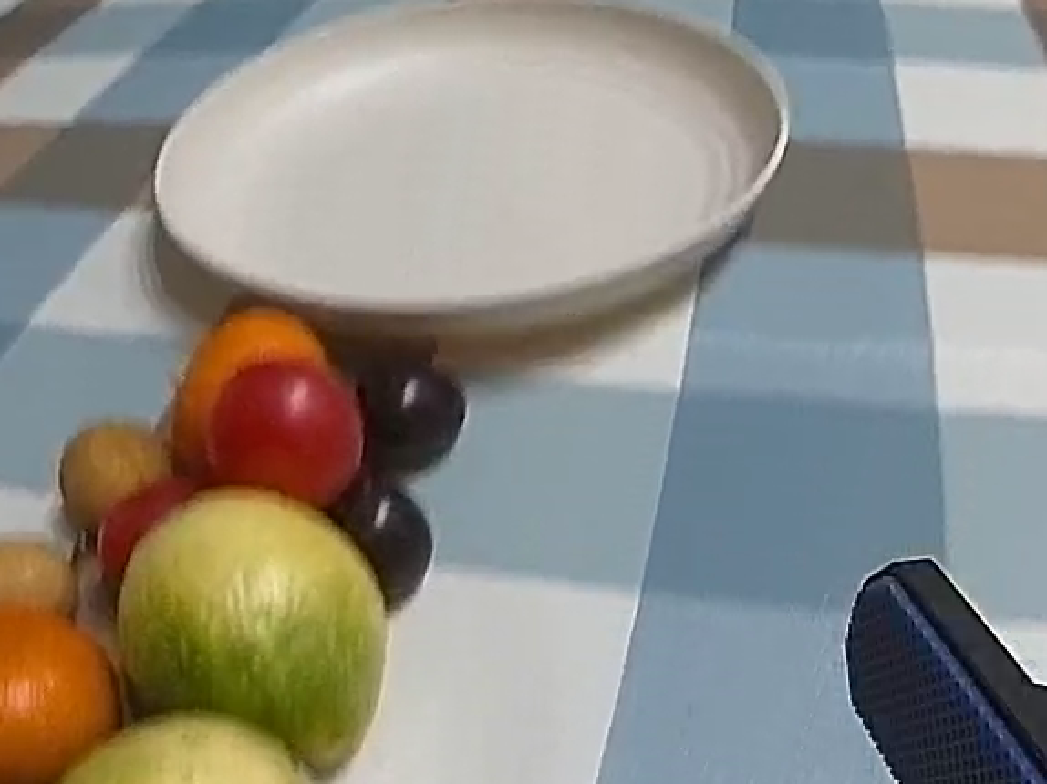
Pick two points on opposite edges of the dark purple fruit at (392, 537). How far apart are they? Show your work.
Physical size ≈ 2.5 cm
Edge pixels: (358, 481), (420, 582)
Size in pixels = √((420 − 358)² + (582 − 481)²) = 119 px
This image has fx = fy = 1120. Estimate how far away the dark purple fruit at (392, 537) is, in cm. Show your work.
Depth = focal length × physical size ÷ size in pixels = 1120 × 2.5 ÷ 119 = 23.5 cm
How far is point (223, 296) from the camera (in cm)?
33.9
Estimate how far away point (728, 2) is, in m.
0.461
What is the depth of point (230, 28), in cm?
52.1
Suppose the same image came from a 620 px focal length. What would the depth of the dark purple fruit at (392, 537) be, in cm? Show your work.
Depth = focal length × physical size ÷ size in pixels = 620 × 2.5 ÷ 119 = 13.0 cm
